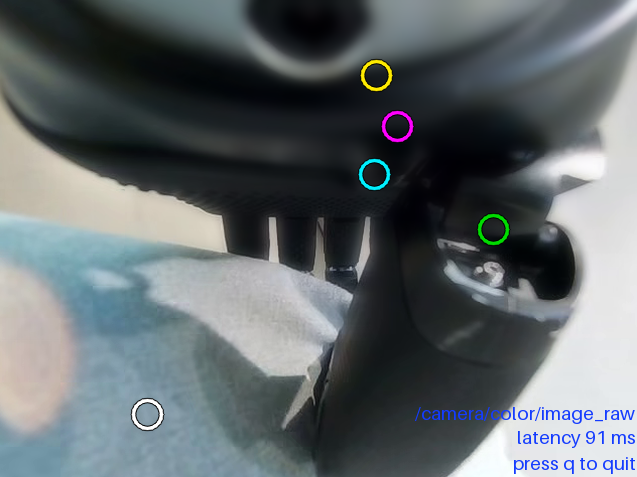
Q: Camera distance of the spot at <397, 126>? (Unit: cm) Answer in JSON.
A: {"answer_cm": 5.4}
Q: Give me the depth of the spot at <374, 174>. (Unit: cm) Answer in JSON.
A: {"answer_cm": 6.6}
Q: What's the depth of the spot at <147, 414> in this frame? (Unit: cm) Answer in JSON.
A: {"answer_cm": 8.3}
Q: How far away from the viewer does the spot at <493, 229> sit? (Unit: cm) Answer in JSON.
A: {"answer_cm": 6.5}
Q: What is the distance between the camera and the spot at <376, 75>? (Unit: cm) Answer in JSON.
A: {"answer_cm": 4.8}
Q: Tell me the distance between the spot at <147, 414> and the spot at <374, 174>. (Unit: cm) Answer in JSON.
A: {"answer_cm": 8.6}
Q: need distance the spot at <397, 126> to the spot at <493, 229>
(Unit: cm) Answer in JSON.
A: {"answer_cm": 3.2}
